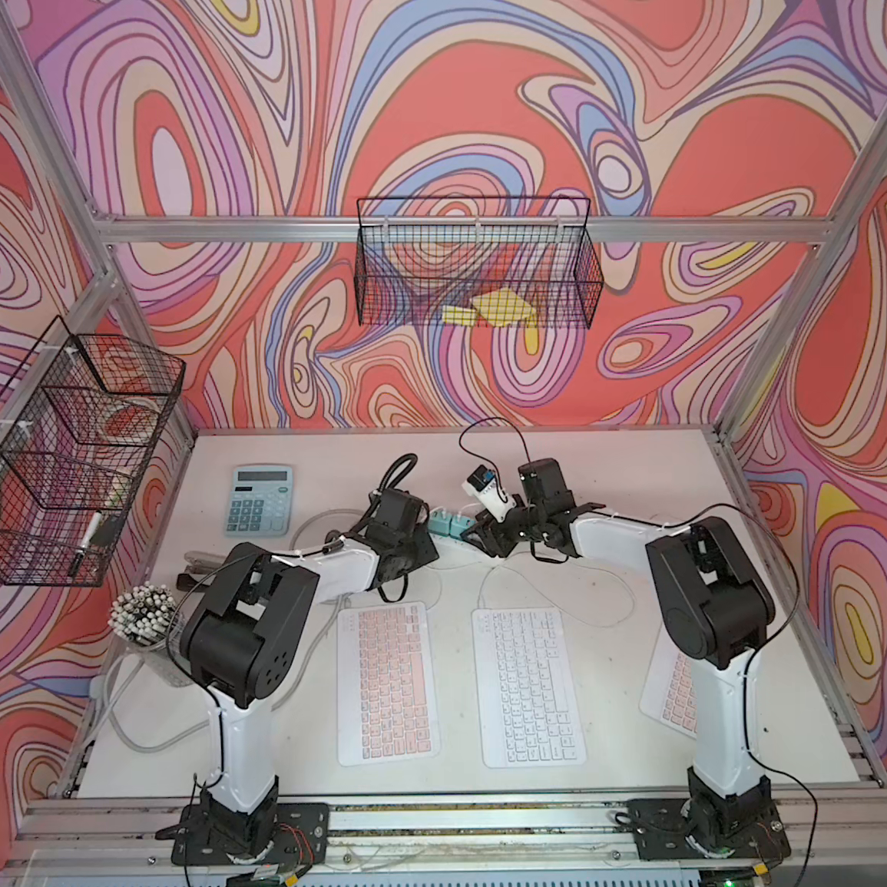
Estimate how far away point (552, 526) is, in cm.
79.9
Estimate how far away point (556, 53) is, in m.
0.769
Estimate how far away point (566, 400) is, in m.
1.217
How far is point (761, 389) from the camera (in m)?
1.149
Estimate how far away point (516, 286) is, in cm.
102.9
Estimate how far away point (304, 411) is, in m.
1.232
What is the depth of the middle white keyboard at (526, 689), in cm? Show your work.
Endpoints: (478, 694), (575, 684)
True span ≈ 15.3 cm
Apparent span = √((575 - 478)² + (694 - 684)²) = 98 px
Focal length ≈ 560 px
Depth = focal length · true span / apparent span = 560 · 15.3 / 98 = 87.4 cm
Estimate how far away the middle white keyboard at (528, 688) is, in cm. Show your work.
Endpoints: (521, 608), (536, 769)
True span ≈ 24.2 cm
Apparent span = √((536 - 521)² + (769 - 608)²) = 162 px
Depth = focal length · true span / apparent span = 560 · 24.2 / 162 = 83.7 cm
